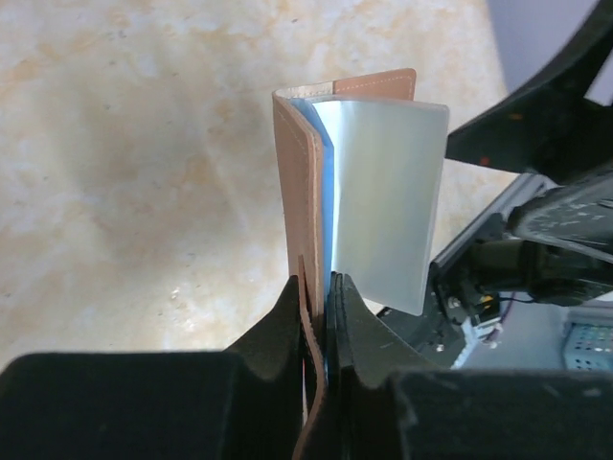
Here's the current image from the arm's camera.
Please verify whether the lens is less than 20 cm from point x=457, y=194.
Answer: No.
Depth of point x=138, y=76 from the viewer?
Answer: About 24.6 cm.
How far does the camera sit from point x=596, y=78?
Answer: About 21.9 cm.
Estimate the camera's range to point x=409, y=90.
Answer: About 19.5 cm.
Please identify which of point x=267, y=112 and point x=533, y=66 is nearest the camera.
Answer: Point x=267, y=112.
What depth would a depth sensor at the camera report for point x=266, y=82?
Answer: About 31.1 cm.
